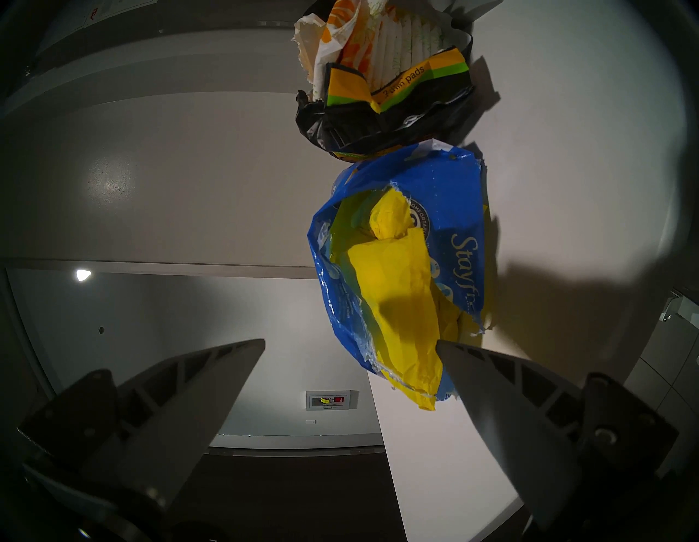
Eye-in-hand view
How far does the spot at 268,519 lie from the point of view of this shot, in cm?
80.9 centimeters
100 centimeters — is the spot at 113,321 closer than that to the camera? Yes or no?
no
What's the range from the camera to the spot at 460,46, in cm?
16.3 centimeters
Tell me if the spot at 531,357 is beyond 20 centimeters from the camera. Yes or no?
no
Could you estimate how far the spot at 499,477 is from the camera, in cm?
12.2 centimeters
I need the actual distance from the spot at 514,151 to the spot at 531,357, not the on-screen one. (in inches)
4.1 inches
